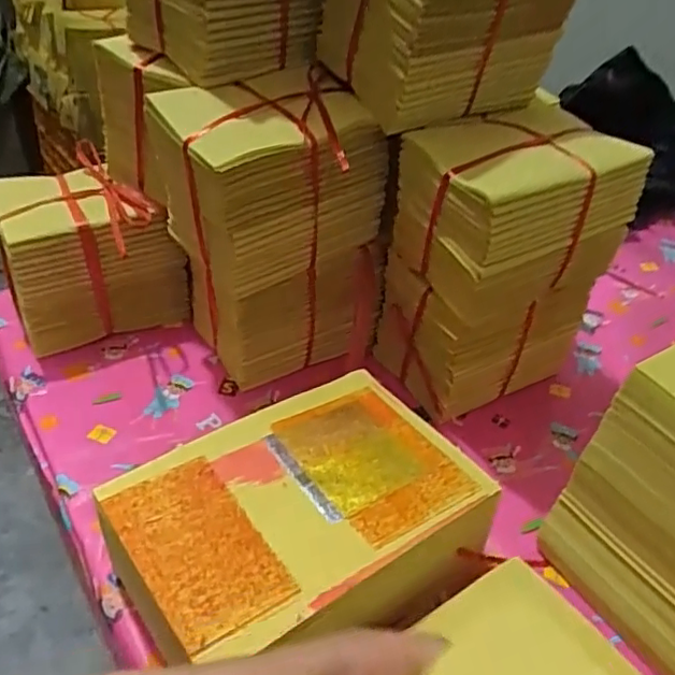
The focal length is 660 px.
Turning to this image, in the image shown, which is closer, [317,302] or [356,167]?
[356,167]

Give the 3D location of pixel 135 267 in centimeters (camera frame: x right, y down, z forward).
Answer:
(-19.3, -6.8, 63.1)

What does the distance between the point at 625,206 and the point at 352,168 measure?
222 millimetres

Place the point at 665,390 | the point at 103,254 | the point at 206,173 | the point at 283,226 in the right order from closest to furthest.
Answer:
the point at 665,390 → the point at 206,173 → the point at 283,226 → the point at 103,254

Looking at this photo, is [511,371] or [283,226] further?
[511,371]

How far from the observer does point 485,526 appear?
465mm

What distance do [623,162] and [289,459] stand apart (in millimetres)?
336

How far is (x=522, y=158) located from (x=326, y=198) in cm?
15.6

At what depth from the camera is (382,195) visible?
0.57 m

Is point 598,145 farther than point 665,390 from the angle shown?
Yes

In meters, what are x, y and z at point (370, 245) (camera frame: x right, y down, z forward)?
(0.030, -0.084, 0.601)

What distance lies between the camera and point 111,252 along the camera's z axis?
24.31 inches

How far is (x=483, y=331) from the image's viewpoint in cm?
55.8

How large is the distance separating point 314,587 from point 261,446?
0.379ft

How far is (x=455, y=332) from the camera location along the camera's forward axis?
1.832ft

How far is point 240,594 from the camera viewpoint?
38.4 cm

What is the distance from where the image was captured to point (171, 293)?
0.68 metres

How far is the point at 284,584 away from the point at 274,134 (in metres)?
0.31

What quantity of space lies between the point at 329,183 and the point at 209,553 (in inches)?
11.55

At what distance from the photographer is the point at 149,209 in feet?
2.03

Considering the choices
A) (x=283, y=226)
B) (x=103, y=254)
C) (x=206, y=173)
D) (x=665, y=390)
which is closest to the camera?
(x=665, y=390)

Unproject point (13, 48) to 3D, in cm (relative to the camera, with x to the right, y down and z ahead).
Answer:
(-106.0, -94.4, 215.2)

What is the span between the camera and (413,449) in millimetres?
484
